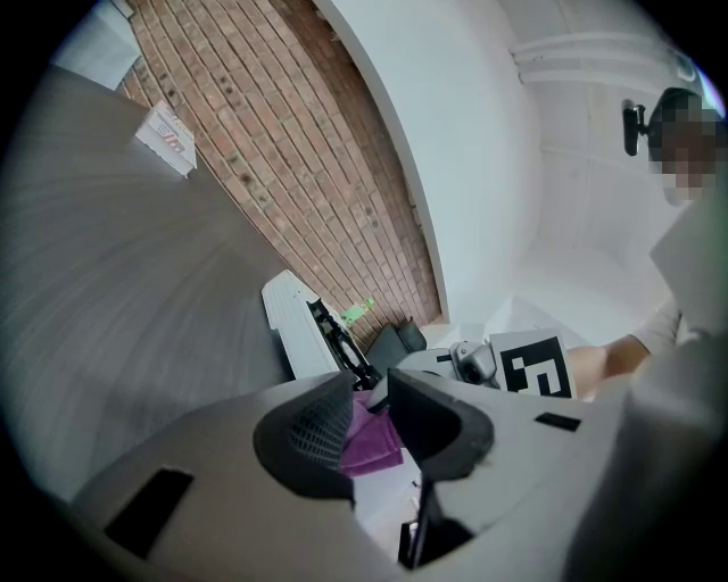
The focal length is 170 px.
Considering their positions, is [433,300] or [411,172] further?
[433,300]

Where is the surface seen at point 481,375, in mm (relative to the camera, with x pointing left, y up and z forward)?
(-96, -74, 119)

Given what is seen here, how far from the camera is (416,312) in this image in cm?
132.4

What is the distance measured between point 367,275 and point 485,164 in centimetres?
95.0

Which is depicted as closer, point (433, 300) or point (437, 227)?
point (437, 227)

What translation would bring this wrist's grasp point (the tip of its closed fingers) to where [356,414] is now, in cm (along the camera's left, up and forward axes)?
(1.7, -6.0, 2.4)

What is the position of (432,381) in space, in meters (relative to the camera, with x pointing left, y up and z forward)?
(-0.037, -0.052, 0.086)

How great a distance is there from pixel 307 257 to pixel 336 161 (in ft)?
1.398

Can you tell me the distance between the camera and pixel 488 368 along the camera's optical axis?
118 millimetres

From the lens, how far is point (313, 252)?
750mm

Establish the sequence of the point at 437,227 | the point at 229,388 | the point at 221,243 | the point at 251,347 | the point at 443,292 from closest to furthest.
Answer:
1. the point at 229,388
2. the point at 251,347
3. the point at 221,243
4. the point at 437,227
5. the point at 443,292

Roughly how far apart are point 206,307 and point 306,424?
0.728 ft

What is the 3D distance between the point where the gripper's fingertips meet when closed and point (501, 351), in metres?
0.105

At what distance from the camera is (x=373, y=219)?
800 mm

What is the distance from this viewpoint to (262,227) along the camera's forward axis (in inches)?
23.71

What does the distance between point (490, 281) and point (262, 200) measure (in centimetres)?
176.1

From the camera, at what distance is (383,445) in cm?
11.5

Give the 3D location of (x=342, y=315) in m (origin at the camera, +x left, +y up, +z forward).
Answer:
(0.108, -0.124, 0.768)

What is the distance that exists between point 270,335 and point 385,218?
0.741 metres

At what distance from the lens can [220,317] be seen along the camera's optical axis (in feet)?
0.633

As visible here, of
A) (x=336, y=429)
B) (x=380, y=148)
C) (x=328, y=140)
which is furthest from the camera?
(x=380, y=148)

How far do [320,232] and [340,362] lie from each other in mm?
596

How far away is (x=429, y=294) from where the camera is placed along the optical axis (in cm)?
128.9

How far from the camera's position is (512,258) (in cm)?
142.5

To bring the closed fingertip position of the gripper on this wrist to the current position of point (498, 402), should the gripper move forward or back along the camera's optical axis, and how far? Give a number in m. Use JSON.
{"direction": "back", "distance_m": 0.055}

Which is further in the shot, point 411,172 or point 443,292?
point 443,292

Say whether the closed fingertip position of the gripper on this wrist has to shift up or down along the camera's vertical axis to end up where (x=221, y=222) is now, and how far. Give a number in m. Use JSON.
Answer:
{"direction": "up", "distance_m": 0.220}
